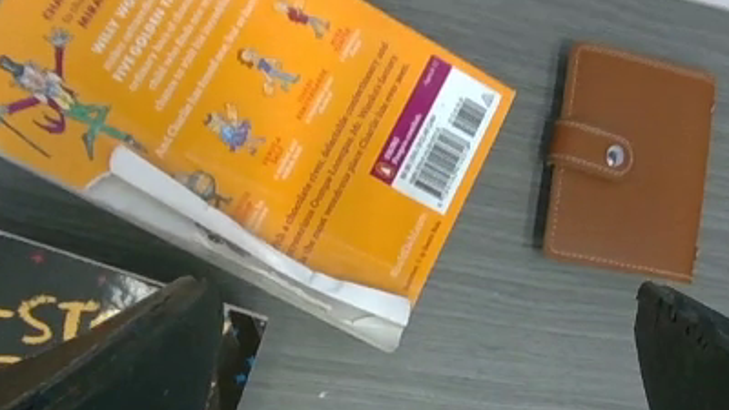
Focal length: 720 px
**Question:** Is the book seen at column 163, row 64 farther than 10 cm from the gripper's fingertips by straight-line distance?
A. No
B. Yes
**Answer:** B

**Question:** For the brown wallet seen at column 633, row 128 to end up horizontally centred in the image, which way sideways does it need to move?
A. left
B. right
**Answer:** A

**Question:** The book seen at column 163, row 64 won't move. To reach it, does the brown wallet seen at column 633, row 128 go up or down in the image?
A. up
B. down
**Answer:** A

